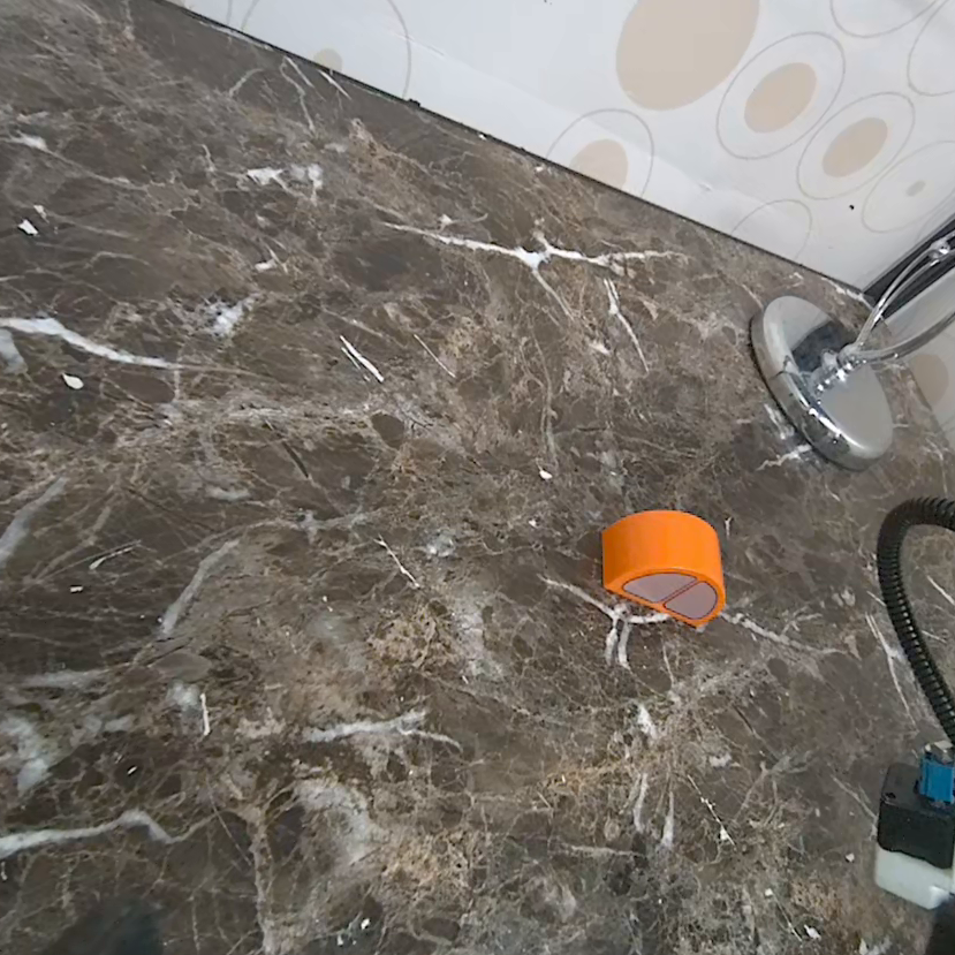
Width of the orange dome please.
58 millimetres
